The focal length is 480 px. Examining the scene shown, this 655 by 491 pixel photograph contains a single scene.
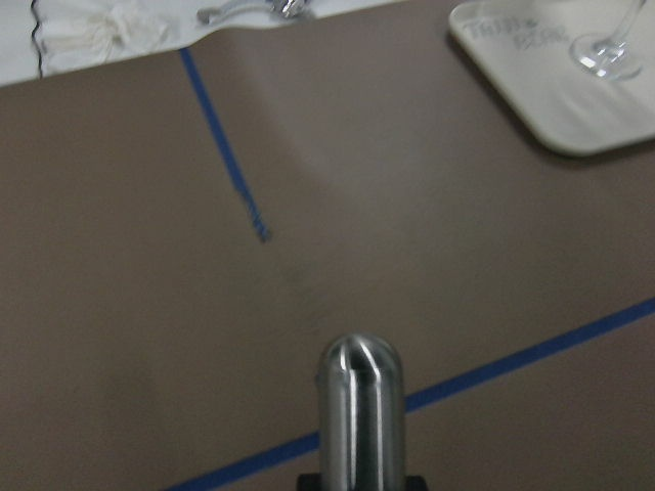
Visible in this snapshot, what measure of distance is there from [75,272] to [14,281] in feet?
0.147

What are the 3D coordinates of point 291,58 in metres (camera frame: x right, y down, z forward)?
(-0.040, -0.203, 0.511)

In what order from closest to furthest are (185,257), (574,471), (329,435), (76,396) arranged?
(329,435)
(574,471)
(76,396)
(185,257)

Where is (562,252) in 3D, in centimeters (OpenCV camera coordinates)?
(18.7, 0.3, 38.1)

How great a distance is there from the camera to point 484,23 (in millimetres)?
535

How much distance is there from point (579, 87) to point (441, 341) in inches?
12.95

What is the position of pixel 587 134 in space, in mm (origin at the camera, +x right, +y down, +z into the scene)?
(249, -109, 455)

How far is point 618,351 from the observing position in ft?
1.093

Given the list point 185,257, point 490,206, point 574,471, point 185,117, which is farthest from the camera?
point 185,117

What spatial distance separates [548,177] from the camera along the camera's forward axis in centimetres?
42.5

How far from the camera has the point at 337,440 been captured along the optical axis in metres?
0.117

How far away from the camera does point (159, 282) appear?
0.362 metres

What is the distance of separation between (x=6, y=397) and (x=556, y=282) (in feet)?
1.301

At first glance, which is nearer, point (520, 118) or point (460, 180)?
point (460, 180)

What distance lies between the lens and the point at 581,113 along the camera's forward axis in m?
0.470

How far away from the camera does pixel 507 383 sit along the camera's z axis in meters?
0.320

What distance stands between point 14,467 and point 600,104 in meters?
0.573

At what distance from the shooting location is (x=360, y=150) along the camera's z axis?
1.457 feet

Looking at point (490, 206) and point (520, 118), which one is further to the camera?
point (520, 118)

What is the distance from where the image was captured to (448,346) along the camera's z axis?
33.4cm

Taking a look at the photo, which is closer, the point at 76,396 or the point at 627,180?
the point at 76,396

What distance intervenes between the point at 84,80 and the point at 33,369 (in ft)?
1.030

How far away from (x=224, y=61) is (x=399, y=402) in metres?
0.468
